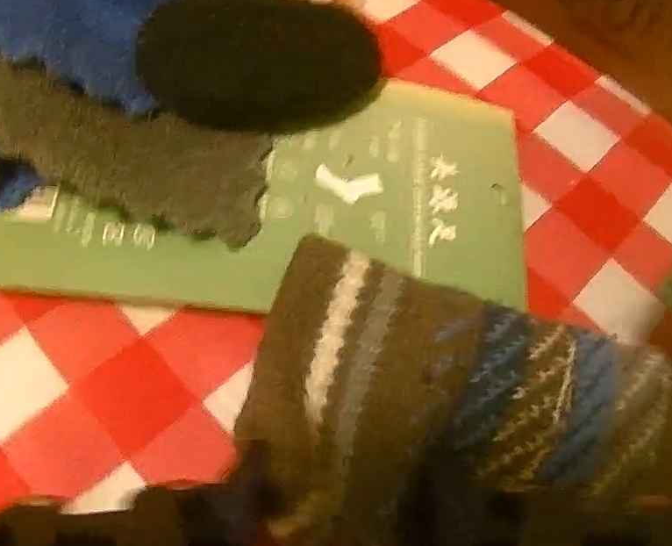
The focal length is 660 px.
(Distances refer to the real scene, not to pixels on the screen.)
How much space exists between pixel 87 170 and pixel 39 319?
4.7 centimetres

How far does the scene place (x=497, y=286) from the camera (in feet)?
0.649

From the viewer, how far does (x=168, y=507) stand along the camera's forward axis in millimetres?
89

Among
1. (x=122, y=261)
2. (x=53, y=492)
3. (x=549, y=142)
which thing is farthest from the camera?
(x=549, y=142)

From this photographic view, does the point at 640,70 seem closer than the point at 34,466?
No

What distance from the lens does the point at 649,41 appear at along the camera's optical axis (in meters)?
0.231

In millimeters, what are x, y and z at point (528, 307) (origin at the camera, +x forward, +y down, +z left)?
(198, 11, -60)

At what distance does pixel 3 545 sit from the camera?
0.251ft

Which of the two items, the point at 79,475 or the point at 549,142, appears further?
the point at 549,142

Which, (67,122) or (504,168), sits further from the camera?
(504,168)

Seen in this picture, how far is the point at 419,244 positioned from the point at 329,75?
0.064m

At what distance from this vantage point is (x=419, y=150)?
0.216 m

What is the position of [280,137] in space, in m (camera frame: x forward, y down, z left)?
(0.207, -0.044, 0.018)

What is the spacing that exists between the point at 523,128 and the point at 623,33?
0.207ft

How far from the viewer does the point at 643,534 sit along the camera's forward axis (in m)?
0.078

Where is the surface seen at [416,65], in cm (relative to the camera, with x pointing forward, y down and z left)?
(25.4, -8.4, -3.2)

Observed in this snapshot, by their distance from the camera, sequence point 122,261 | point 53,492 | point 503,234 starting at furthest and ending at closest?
point 503,234 → point 122,261 → point 53,492

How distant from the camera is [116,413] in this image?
0.556 feet

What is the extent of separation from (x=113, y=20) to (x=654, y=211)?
0.206m

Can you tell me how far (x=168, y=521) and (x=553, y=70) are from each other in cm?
24.4

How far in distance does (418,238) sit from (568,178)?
0.237ft

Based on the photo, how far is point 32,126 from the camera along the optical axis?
0.169 metres

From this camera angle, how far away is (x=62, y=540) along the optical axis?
0.265 ft
